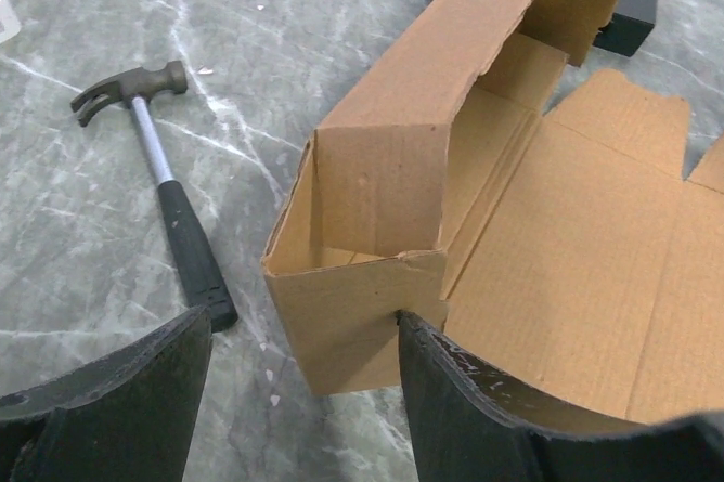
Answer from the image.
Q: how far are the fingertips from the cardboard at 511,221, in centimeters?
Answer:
It's 15.3 centimeters.
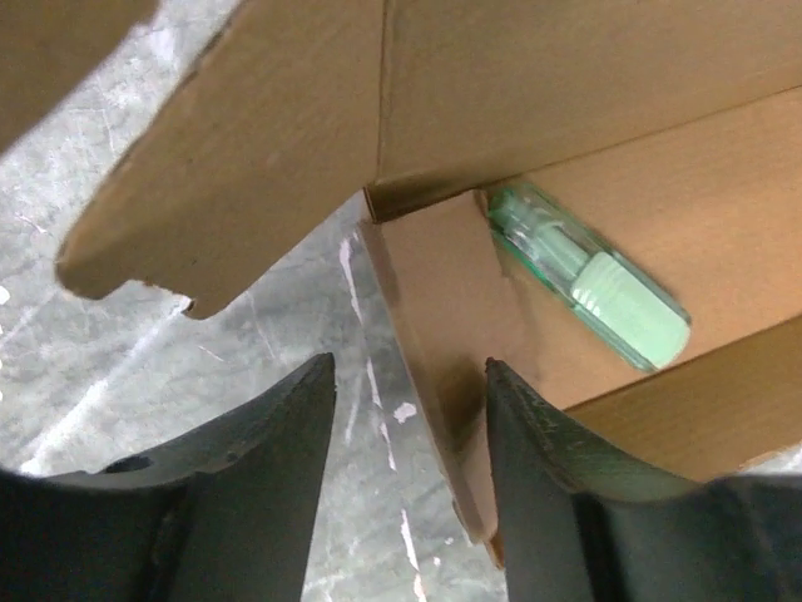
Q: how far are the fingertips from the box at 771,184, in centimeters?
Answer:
It's 16.2 centimeters.
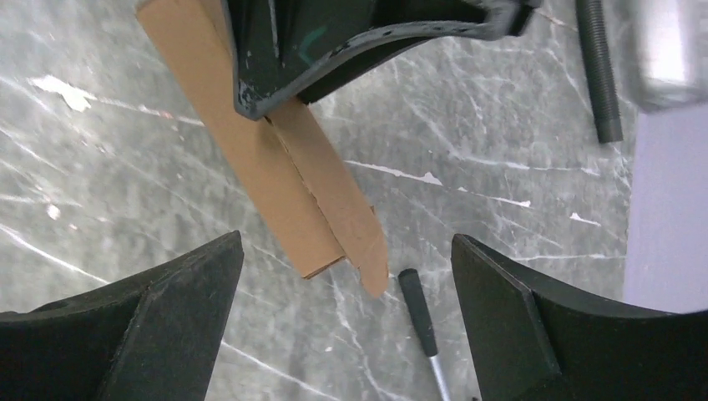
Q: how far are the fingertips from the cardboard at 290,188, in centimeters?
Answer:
It's 6.7 centimeters.
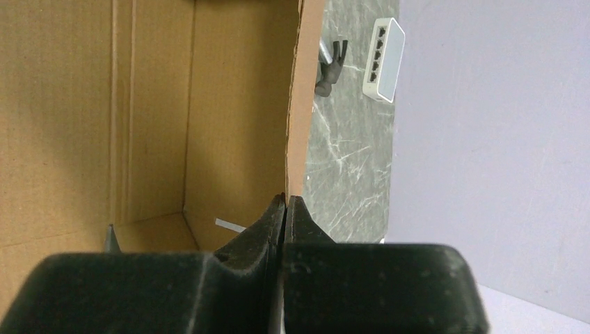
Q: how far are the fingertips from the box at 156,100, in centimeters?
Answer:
It's 10.3 centimeters.
